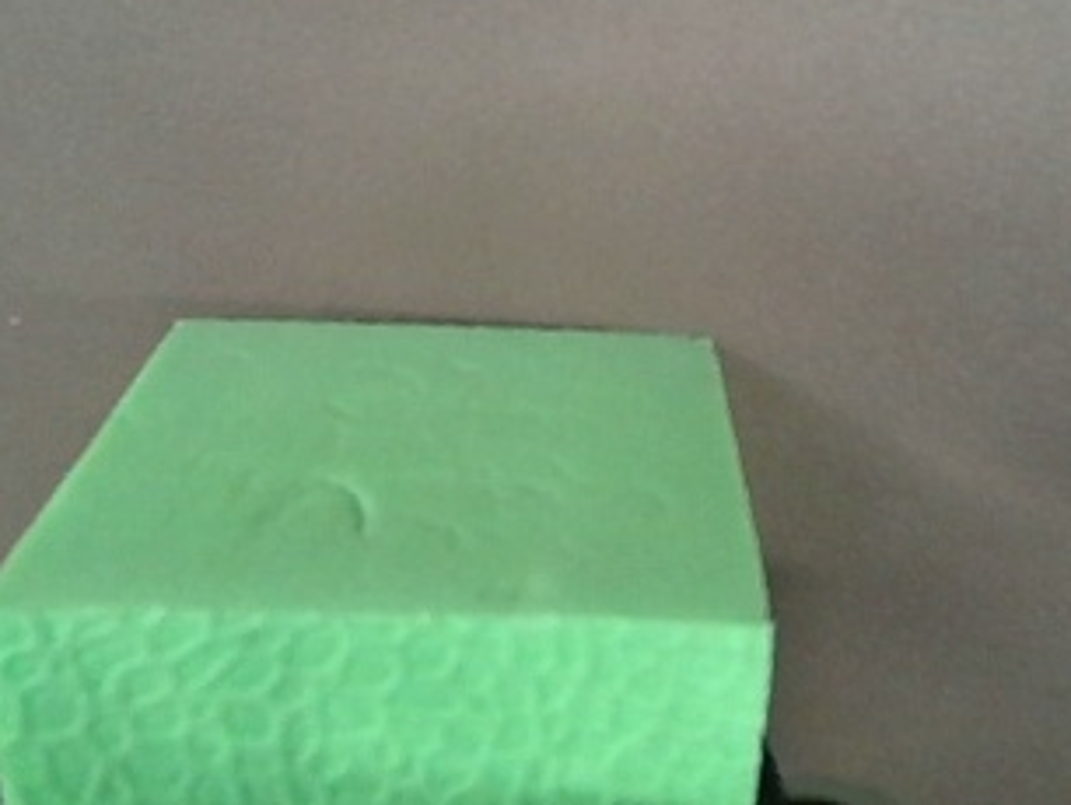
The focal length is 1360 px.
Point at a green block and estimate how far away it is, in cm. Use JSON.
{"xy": [379, 600], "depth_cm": 9.8}
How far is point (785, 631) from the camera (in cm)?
16.2
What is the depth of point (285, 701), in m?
0.099
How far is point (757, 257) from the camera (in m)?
0.150
